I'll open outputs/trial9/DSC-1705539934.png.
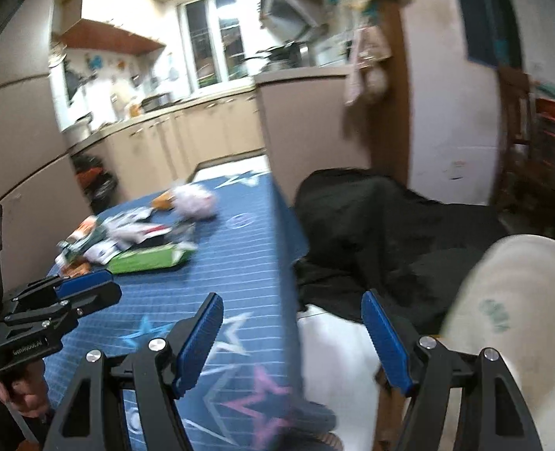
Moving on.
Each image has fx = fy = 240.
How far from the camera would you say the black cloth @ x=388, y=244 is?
approx. 72.2 cm

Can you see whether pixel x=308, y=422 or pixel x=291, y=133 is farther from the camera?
pixel x=291, y=133

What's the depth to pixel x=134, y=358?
approx. 6.3 cm

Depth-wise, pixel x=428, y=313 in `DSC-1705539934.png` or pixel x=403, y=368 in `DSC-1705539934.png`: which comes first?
pixel x=403, y=368 in `DSC-1705539934.png`

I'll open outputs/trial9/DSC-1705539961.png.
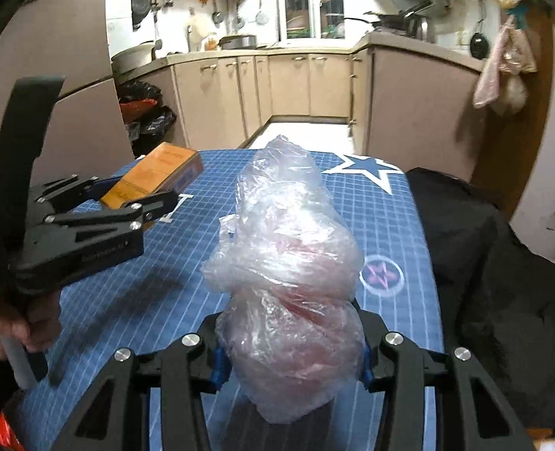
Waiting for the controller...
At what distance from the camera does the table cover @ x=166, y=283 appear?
approx. 20.2 cm

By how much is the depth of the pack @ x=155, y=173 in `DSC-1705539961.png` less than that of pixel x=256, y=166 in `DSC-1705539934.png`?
209.7 cm

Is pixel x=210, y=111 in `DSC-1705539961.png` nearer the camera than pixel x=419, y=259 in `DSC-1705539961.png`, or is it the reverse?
pixel x=419, y=259 in `DSC-1705539961.png`

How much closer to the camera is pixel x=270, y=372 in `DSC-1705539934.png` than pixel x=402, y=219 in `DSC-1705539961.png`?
7.1 cm

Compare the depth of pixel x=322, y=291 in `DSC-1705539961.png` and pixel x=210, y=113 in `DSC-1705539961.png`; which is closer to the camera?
pixel x=322, y=291 in `DSC-1705539961.png`

